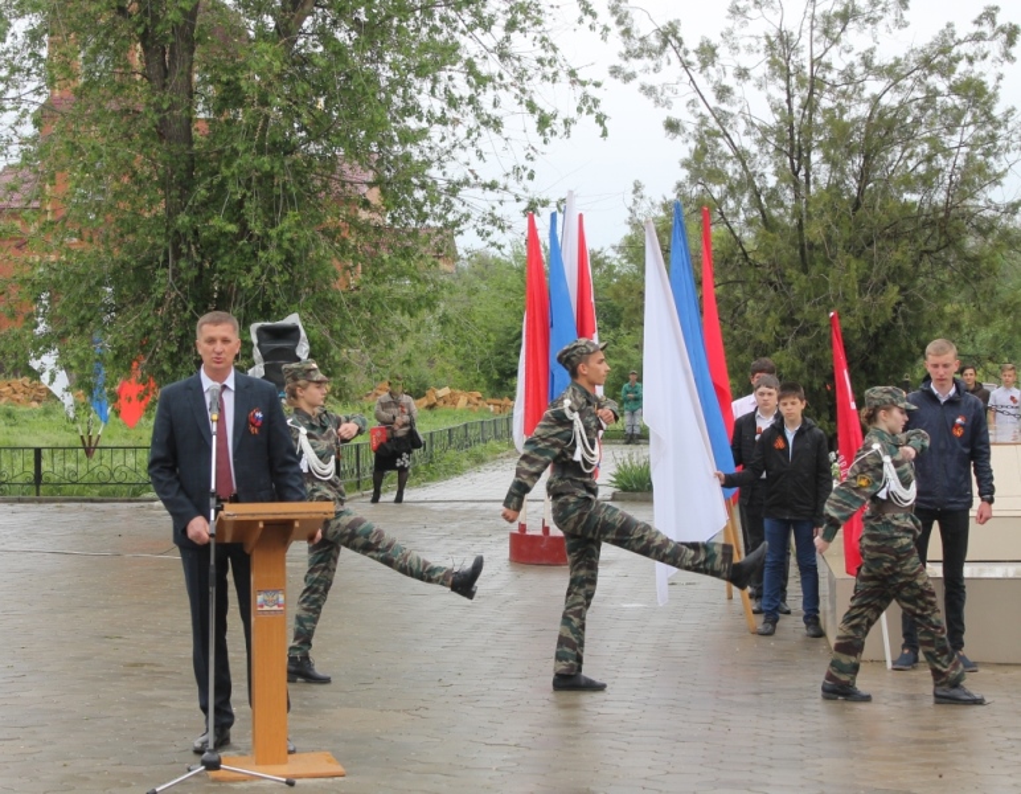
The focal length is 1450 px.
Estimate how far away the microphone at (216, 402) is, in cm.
636.3
